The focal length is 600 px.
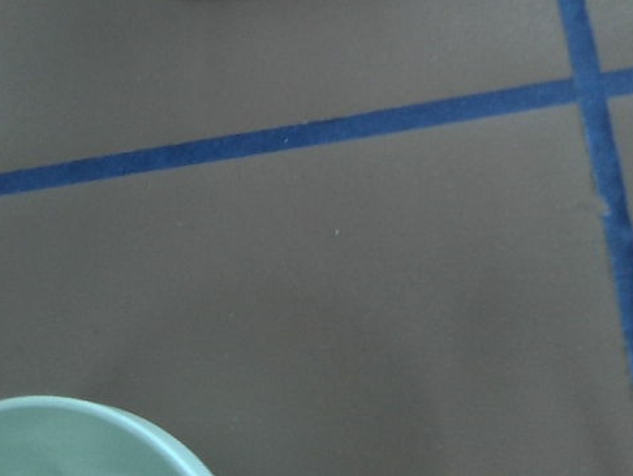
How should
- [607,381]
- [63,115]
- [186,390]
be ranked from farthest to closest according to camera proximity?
[63,115]
[186,390]
[607,381]

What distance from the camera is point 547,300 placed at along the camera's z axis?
0.244 metres

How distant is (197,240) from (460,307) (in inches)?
4.61

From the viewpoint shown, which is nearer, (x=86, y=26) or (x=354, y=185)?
(x=354, y=185)

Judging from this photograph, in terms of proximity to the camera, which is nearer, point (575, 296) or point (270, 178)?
point (575, 296)

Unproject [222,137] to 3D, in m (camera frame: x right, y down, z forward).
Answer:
(-0.043, -0.046, 0.271)

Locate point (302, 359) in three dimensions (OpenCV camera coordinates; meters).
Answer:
(-0.006, 0.051, 0.257)

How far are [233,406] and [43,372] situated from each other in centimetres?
9.1

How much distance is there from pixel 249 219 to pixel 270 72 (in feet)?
0.224

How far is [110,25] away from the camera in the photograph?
0.943 feet

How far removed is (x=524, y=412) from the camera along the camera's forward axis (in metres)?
0.243

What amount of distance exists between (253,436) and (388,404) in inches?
2.32

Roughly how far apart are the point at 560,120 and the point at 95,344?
22.3 cm

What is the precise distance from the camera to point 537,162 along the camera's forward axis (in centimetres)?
25.3

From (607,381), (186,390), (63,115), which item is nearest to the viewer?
(607,381)

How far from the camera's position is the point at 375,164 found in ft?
0.860

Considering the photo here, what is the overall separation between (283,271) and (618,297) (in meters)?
0.133

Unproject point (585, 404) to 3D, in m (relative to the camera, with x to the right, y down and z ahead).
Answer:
(0.104, 0.065, 0.241)

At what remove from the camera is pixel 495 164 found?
25.5 centimetres

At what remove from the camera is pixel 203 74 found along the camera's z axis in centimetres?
27.8

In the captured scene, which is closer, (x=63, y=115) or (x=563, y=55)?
(x=563, y=55)

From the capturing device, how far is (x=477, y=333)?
0.248m

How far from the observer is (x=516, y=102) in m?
0.254
